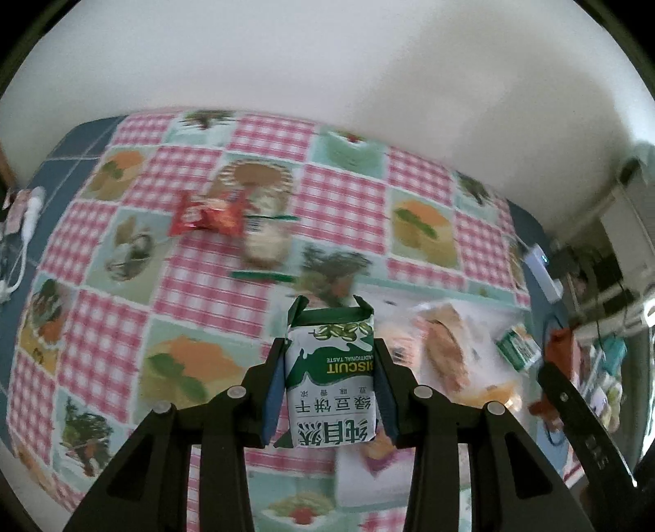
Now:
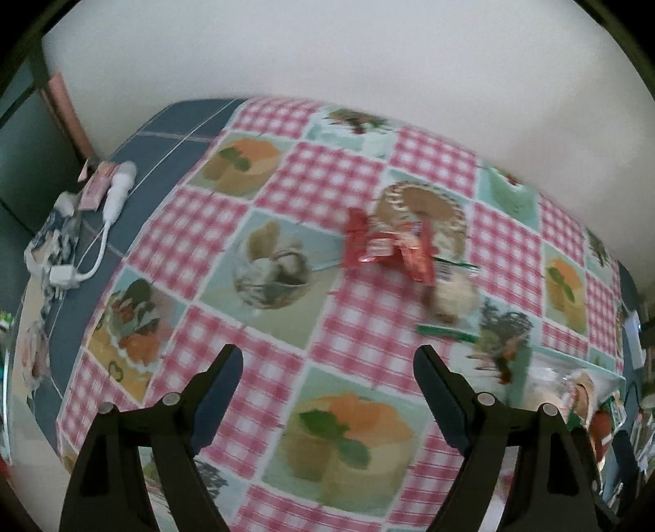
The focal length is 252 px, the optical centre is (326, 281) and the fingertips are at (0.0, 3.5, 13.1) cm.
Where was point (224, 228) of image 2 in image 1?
[101, 226]
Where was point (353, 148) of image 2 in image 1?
[199, 142]
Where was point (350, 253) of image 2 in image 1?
[174, 225]
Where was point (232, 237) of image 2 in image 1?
[105, 232]
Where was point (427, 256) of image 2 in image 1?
[234, 215]
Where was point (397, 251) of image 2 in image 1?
[204, 214]
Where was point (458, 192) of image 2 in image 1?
[289, 159]
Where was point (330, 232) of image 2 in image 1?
[170, 213]
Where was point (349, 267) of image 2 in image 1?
[172, 235]
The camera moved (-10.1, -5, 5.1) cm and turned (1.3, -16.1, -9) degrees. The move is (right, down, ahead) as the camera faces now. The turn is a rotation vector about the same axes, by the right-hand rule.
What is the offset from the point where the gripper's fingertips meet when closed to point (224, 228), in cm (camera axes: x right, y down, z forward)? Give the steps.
In image 1: (101, 226)
Lens distortion: too large to triangulate
Estimated depth ≈ 25.0 cm
Right of the camera ≈ -10.9 cm
Down from the camera ≈ -5.7 cm
Offset = (right, down, depth) - fingertips = (-10.9, -5.7, 25.0) - (0.0, 3.5, 13.1) = (-10.9, -9.2, 11.9) cm
Between the fingers? no
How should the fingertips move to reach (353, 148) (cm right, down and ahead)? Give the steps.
In image 1: (199, 142)
Lens distortion: too large to triangulate
Estimated depth ≈ 29.2 cm
Right of the camera ≈ 3.4 cm
Down from the camera ≈ -17.2 cm
Offset = (right, down, depth) - fingertips = (3.4, -17.2, 29.2) - (0.0, 3.5, 13.1) = (3.4, -20.7, 16.1) cm
Between the fingers? no
